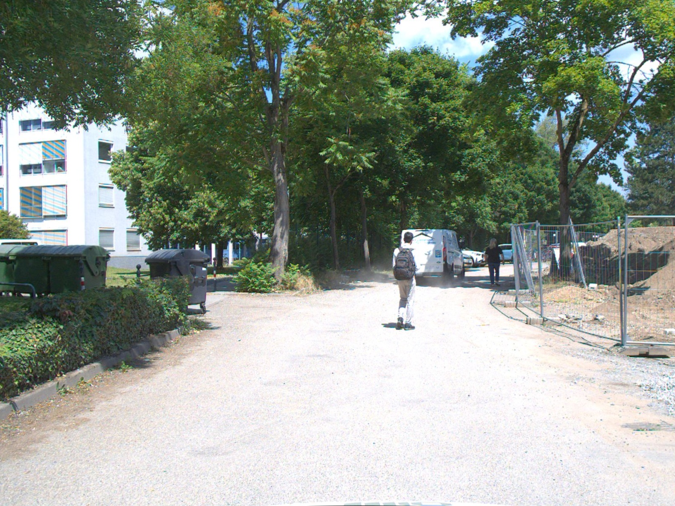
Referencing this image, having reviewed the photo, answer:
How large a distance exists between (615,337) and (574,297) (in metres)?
7.44

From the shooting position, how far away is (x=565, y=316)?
47.0 feet

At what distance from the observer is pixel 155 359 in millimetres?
9281

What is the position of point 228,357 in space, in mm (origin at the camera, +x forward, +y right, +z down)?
(9668, -1542, 1400)

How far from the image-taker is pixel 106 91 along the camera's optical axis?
9.48 m

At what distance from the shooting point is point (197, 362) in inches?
358

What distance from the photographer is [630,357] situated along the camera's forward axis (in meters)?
9.59

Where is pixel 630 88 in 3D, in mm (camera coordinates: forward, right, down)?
(19548, 8548, -4574)

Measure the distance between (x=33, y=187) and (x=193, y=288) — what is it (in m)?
40.4

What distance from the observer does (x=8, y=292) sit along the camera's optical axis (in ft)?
61.6

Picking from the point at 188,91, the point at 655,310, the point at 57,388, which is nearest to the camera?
the point at 57,388

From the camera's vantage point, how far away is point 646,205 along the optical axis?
250 ft

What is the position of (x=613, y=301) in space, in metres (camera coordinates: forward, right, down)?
(16.27, 6.67, 1.12)

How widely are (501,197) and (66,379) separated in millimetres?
52577

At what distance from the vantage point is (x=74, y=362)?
7.63 metres

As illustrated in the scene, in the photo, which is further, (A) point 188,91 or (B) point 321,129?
(B) point 321,129

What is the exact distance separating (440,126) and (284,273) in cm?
1287

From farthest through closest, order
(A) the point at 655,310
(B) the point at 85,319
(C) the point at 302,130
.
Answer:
(C) the point at 302,130 → (A) the point at 655,310 → (B) the point at 85,319

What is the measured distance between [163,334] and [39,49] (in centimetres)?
545

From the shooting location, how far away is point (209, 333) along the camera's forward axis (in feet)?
39.7

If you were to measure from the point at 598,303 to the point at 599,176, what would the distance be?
9843 mm

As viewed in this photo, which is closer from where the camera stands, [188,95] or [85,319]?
[85,319]

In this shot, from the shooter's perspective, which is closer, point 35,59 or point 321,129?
point 35,59
